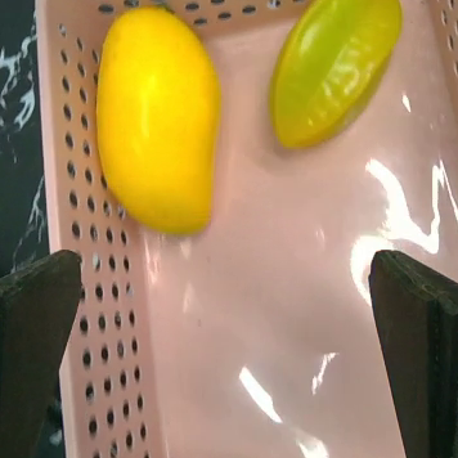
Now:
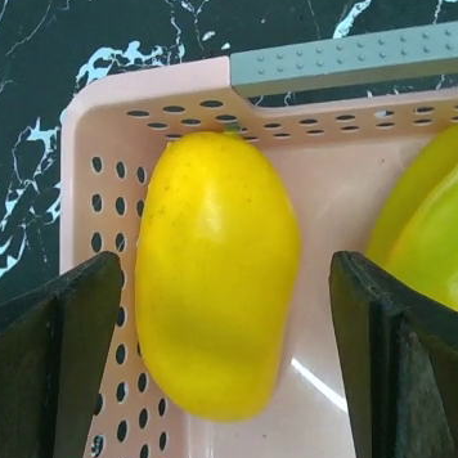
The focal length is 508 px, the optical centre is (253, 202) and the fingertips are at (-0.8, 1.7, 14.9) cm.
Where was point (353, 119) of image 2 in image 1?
out of view
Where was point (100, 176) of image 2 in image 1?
[66, 42]
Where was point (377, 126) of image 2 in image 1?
[268, 6]
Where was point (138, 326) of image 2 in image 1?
[102, 160]
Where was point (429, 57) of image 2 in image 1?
out of view
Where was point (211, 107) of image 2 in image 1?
out of view
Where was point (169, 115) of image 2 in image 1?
out of view
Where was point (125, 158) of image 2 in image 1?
[83, 35]
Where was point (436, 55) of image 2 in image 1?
out of view
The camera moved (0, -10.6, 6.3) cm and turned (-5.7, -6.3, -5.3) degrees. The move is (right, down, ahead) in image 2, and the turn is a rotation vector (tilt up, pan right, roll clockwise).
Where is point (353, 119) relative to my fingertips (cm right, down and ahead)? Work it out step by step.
Same point in image 1: out of view, so can't triangulate
Depth ~ 19.8 cm
Right of the camera = (x - centre x) * depth / focal length = (353 - 253) * 19.8 / 508 = 3.9 cm
Down from the camera = (y - centre y) * depth / focal length = (119 - 202) * 19.8 / 508 = -3.2 cm
From the fingertips = (right, down, depth) - fingertips = (3.9, -3.2, 19.8) - (-0.8, 1.7, 14.9) = (4.7, -4.9, 4.9) cm
Between the fingers? no
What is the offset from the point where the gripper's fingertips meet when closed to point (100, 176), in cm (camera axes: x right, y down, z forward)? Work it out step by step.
Same point in image 1: (66, 42)
Lens distortion: small
Without the rotation = (66, 42) rotated by (5.7, 6.3, 5.3) degrees = (139, -24)
Shift in y = -24 - 176 = -200 px
Pixels from centre = -24 - 202 = -226 px
Depth = (focal length * move down - pixels from centre * move ahead) / shift = (508 * (-10.6) - (-226) * 6.3) / (-200) = (-5384.8 - (-1423.8)) / (-200) = -3961 / (-200) = 19.8 cm
Right of the camera = (x - centre x) * depth / focal length = (100 - 253) * 19.8 / 508 = -6.0 cm
Down from the camera = (y - centre y) * depth / focal length = (176 - 202) * 19.8 / 508 = -1.0 cm
From the fingertips = (right, down, depth) - fingertips = (-6.0, -1.0, 19.8) - (-0.8, 1.7, 14.9) = (-5.2, -2.7, 4.9) cm
Between the fingers? no
